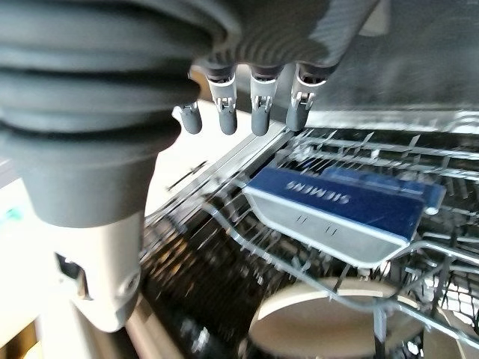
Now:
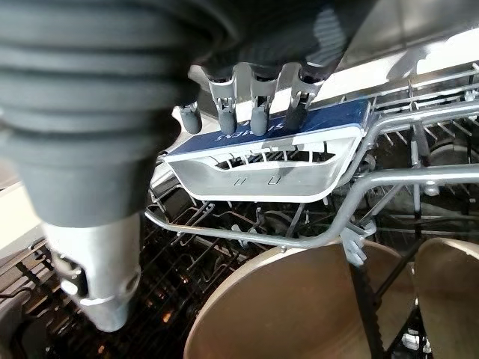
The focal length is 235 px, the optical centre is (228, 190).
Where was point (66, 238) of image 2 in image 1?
on the gripper
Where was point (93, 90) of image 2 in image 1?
on the gripper
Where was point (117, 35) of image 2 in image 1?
on the gripper
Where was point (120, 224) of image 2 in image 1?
on the gripper
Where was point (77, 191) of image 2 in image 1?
on the gripper
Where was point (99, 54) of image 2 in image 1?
on the gripper
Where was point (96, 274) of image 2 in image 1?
on the gripper
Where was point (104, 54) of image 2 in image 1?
on the gripper
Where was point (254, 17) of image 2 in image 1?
on the gripper
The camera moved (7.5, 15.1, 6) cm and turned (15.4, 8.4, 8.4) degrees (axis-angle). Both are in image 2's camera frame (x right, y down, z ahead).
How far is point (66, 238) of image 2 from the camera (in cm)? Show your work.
Same point in image 1: it moves with the camera, so can't triangulate
Depth ≈ 6.3 cm
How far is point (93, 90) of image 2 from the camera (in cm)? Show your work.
Same point in image 1: it moves with the camera, so can't triangulate
Depth ≈ 4.6 cm
